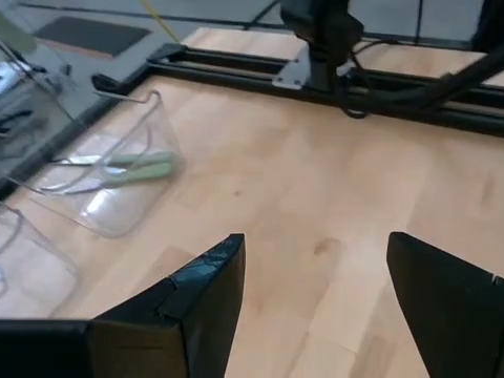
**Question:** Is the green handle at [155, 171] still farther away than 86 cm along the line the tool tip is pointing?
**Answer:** nope

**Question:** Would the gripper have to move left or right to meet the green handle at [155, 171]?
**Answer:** left

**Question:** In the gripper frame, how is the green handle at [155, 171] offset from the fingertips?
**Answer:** 19.3 cm left, 8.2 cm down, 36.7 cm forward

